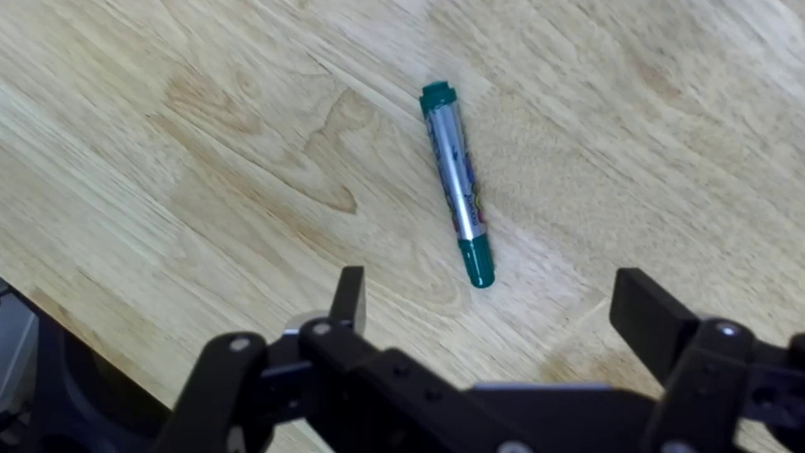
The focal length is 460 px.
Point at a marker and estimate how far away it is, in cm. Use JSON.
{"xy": [437, 101], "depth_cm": 23.5}
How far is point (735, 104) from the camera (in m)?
0.220
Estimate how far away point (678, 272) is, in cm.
25.2
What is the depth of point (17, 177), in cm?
35.5
